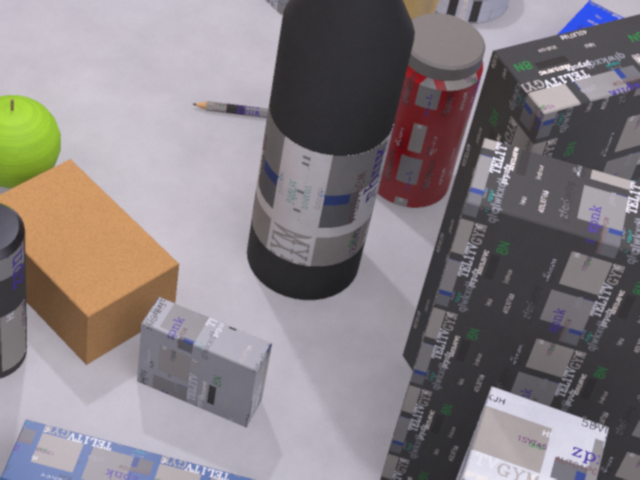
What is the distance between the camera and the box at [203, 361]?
989 mm from the camera.

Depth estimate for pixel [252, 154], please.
Its depth is about 1202 mm.

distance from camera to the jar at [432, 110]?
Looks like 1099 mm.

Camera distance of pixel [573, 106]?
It's 841 mm away.

